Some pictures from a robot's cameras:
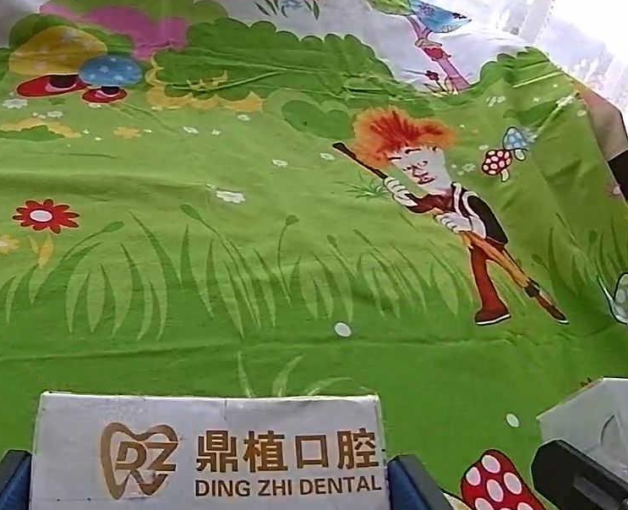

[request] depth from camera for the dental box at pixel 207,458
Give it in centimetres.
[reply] 10.1
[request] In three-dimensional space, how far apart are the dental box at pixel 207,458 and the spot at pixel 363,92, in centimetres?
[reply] 48.0
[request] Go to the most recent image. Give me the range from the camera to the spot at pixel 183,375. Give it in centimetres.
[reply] 23.9
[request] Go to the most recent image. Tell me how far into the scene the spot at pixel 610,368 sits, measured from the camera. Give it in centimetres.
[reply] 37.7
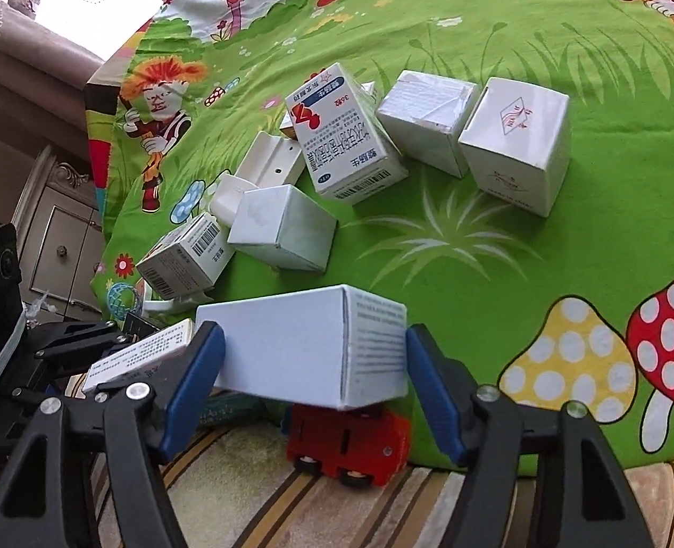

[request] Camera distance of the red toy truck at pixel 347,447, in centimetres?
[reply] 12.1
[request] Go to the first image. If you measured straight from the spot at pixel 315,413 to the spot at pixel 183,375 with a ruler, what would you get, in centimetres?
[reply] 14.1
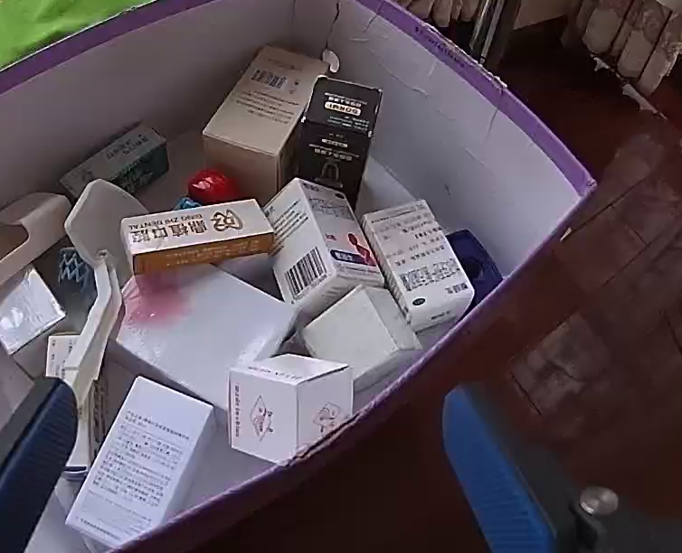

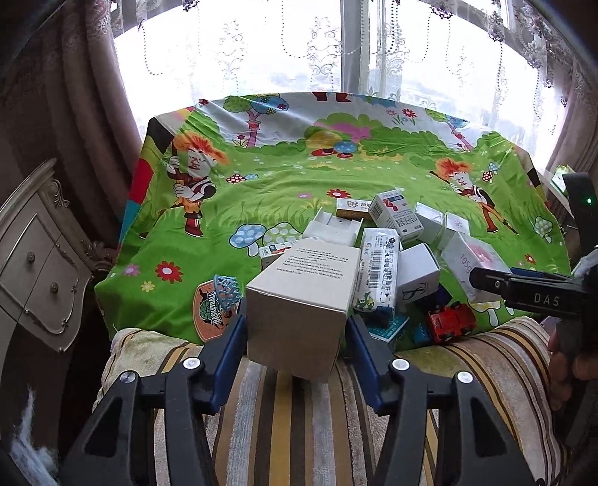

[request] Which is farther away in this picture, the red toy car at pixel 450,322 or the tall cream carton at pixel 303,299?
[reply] red toy car
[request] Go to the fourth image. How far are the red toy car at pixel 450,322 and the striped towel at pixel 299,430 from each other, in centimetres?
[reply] 17.4
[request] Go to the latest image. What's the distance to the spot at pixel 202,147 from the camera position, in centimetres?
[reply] 38.9
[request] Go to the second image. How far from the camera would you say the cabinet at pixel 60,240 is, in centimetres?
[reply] 55.9
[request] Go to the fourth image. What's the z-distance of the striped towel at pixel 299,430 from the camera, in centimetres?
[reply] 10.2
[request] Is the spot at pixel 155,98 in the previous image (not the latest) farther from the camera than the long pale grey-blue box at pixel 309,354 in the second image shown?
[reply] Yes
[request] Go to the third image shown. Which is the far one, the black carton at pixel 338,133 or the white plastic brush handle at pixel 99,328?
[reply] black carton
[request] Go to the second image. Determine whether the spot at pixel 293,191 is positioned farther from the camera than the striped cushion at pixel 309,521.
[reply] Yes
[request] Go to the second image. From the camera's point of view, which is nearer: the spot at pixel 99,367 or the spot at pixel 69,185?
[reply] spot at pixel 99,367
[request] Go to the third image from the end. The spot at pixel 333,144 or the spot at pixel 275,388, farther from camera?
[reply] spot at pixel 333,144
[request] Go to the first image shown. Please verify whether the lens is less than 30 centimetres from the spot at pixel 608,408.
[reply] Yes
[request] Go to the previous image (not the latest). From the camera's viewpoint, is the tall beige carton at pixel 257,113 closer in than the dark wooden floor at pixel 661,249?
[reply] Yes
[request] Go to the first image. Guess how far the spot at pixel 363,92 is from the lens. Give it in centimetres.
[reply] 52.6
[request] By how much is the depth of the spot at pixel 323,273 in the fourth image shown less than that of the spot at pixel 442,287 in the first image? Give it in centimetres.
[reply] 24.3
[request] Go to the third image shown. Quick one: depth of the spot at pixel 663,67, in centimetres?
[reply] 114.9
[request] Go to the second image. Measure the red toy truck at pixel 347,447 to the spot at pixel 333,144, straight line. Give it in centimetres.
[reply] 14.0
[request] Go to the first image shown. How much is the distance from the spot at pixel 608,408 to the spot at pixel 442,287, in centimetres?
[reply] 22.4
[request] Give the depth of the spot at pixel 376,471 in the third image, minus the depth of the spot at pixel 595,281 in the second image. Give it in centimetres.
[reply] 70.5
